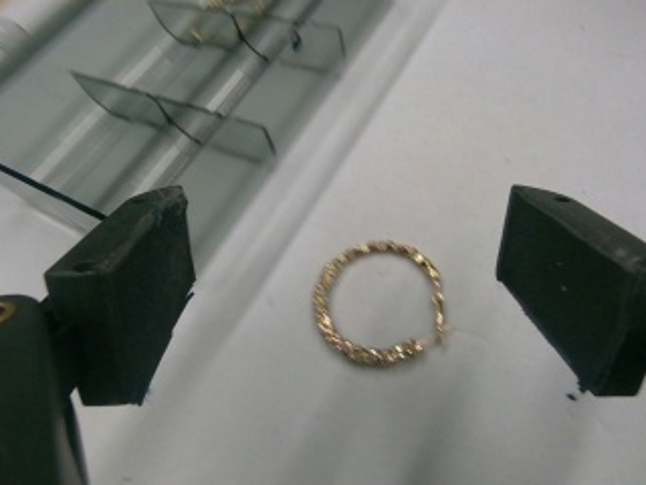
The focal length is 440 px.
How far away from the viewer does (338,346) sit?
5.51 inches

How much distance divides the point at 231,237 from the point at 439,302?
0.082 metres

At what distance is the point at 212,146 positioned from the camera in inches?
7.90

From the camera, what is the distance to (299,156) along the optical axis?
0.612 feet

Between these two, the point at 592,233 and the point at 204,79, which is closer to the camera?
the point at 592,233

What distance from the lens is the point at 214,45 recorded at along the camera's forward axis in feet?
0.782

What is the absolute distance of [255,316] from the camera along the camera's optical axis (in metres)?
0.153

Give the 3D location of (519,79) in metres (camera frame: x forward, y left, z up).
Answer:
(0.183, -0.083, 0.068)

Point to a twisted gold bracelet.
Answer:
(380, 304)

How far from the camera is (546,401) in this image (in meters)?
0.121

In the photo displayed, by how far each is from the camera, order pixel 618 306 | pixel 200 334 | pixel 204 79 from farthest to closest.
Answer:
pixel 204 79 → pixel 200 334 → pixel 618 306

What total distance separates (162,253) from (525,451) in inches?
4.16

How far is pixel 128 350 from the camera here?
0.075m

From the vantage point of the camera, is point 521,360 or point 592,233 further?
point 521,360

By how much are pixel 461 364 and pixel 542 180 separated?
74mm

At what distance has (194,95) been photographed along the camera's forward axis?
22.2 cm

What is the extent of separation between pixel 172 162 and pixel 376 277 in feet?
0.366

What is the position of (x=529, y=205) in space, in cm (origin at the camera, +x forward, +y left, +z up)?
(9.4, -4.4, 0.8)
